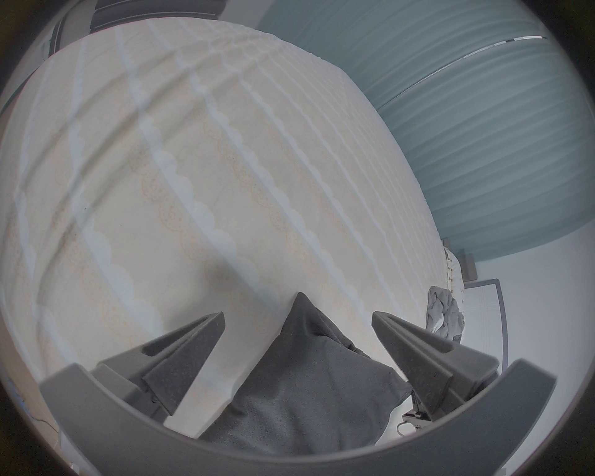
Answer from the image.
**Find which of the point at [330, 157] and the point at [439, 296] lies farther from the camera.
(1) the point at [439, 296]
(2) the point at [330, 157]**
1

**Tell me the distance between the point at [330, 157] and the point at [375, 135].
(1) 43 cm
(2) 26 cm**
1

**Could you estimate how far the point at [214, 125] is from the camera?
(1) 9 cm
(2) 14 cm**
2

**Tell me the distance from the camera to the point at [276, 262].
(1) 15 cm
(2) 21 cm**
1

**is the point at [333, 185] further away than 55 cm from cam
(1) No
(2) Yes**
1

**Distance from camera: which is greater, the point at [154, 256] or the point at [375, 135]?
(1) the point at [375, 135]
(2) the point at [154, 256]**
1

**In the actual world, the point at [276, 262] is how far from the point at [333, 185]?
(1) 15 cm
(2) 10 cm**
1

**distance from the point at [154, 256] to the point at [439, 296]?
(1) 108 cm
(2) 71 cm**
2

